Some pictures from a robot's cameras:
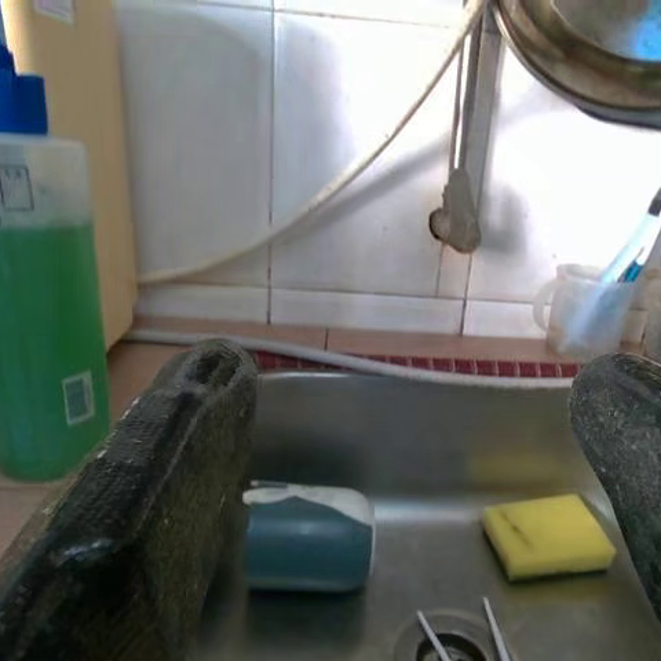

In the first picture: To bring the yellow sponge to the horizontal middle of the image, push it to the left.
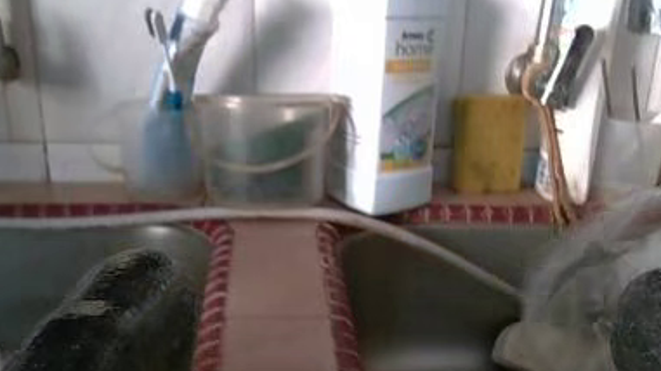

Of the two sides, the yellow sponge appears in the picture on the right.
